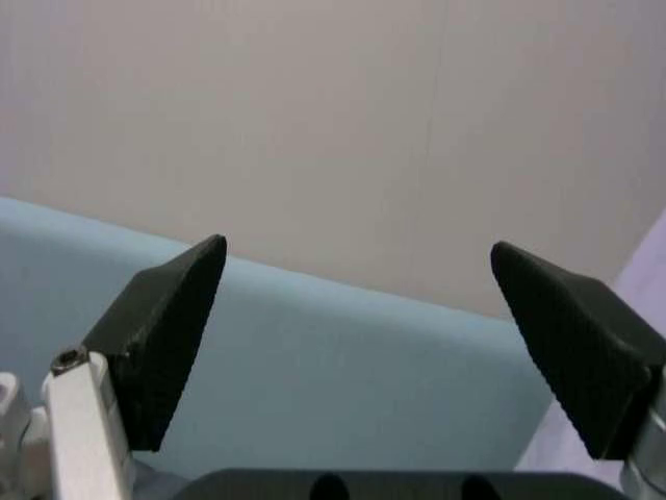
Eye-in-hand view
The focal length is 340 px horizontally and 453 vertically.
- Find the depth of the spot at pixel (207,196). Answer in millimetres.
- 811 millimetres
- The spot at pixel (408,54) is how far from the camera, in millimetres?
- 740 millimetres
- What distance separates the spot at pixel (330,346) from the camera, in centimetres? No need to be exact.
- 69 centimetres
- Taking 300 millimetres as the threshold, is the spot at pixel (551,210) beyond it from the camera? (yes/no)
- yes
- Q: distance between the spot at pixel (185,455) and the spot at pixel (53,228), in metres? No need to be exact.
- 0.49 metres
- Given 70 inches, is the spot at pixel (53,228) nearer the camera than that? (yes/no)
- yes
